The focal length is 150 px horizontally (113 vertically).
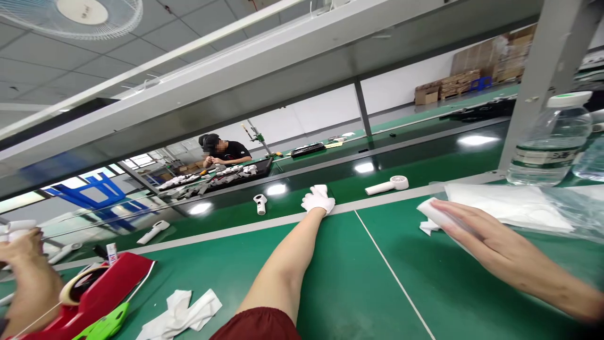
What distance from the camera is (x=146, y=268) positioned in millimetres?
421

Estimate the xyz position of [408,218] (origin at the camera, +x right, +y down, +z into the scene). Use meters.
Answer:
(0.250, 0.144, 0.333)

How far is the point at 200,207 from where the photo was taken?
406.5cm

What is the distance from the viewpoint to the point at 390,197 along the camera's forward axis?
16.18 inches

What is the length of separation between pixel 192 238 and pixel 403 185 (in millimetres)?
686

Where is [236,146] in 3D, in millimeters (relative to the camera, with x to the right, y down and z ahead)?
(-694, -364, 1692)

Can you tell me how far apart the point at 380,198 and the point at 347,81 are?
3.269ft

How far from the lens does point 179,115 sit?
116.3 cm

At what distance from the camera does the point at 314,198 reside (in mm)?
463

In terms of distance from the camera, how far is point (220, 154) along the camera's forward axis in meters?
1.688

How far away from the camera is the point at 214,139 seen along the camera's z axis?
5.065 feet

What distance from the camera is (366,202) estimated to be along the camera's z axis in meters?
0.420

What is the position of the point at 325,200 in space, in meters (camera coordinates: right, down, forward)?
(0.083, 0.119, 0.436)

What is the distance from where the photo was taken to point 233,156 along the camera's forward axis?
1.766 m
